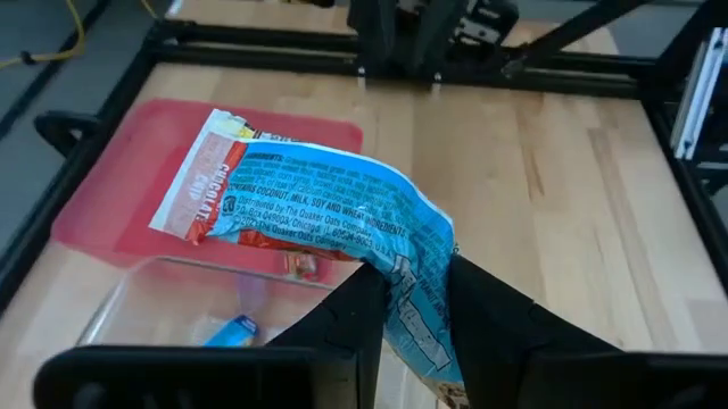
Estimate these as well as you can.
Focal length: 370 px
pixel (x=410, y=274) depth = 9.8 centimetres.
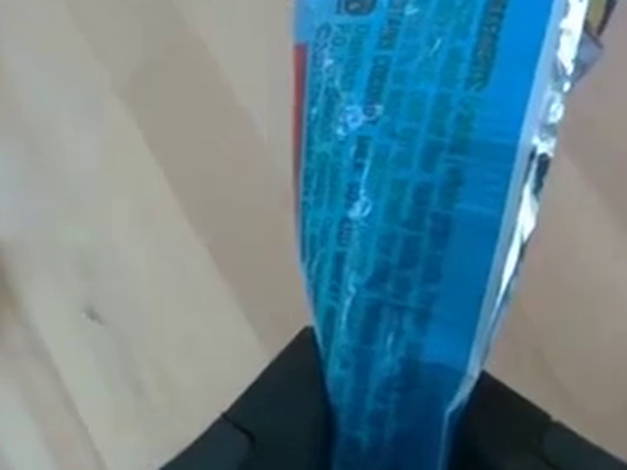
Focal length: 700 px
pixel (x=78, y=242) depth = 30.8 centimetres.
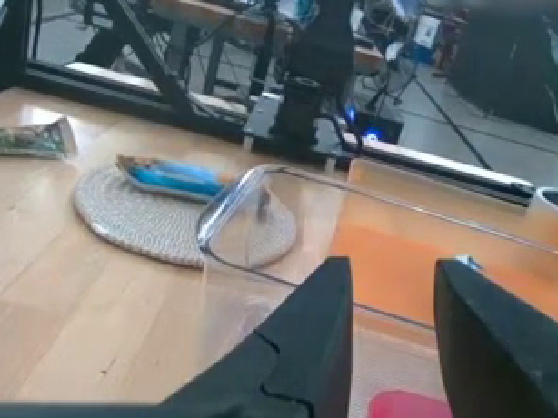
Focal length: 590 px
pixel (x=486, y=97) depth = 491.6 centimetres.
